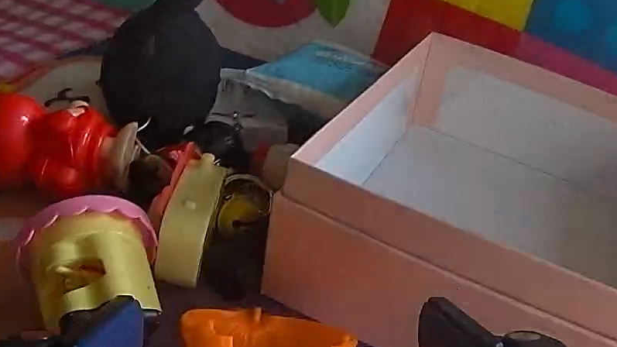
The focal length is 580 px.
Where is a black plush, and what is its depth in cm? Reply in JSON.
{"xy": [161, 63], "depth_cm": 29.8}
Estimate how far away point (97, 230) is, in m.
0.185
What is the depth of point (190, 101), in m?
0.316
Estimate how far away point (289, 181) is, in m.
0.216
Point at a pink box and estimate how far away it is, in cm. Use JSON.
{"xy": [488, 181], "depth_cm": 33.1}
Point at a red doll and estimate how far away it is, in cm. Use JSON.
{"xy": [15, 143], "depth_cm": 25.6}
